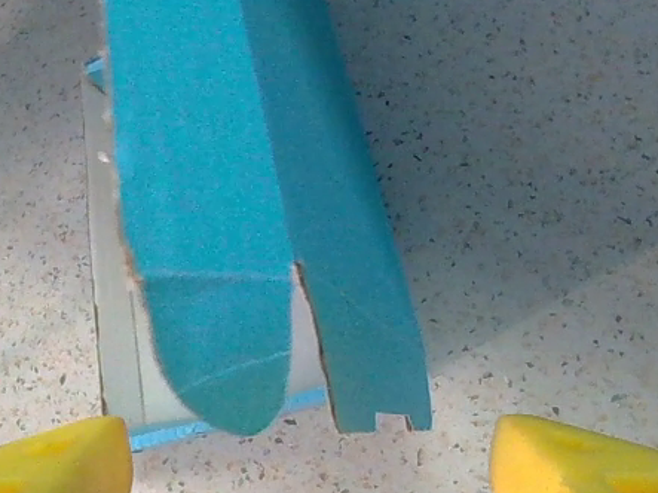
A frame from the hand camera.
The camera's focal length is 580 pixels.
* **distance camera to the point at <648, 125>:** 23 centimeters
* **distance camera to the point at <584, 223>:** 23 centimeters
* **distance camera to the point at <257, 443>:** 25 centimeters
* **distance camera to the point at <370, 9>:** 29 centimeters
